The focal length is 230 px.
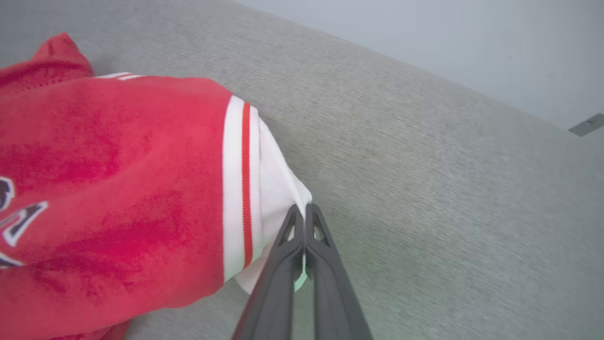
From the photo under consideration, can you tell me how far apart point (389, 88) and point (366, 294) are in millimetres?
180

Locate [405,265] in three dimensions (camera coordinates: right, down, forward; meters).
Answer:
(0.071, 0.065, 0.158)

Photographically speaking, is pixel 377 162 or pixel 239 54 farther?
pixel 239 54

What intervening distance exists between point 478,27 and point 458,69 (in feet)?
0.228

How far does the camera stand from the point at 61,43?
162mm

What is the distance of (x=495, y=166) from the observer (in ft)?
0.642

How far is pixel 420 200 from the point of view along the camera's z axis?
17.6 centimetres

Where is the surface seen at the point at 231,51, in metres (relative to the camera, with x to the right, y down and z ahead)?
(-0.068, -0.116, 0.228)

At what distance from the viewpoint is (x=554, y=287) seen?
160mm

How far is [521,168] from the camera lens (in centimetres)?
19.8

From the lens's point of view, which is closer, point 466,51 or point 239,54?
point 239,54

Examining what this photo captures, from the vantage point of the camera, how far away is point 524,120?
0.226 meters

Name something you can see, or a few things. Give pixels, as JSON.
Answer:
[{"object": "garment", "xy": [117, 179]}]

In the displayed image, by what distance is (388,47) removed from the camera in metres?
0.379

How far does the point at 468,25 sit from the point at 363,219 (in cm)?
32.5

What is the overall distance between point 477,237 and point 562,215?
89 millimetres

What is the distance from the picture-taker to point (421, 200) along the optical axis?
0.176m

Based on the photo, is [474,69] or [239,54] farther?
[474,69]
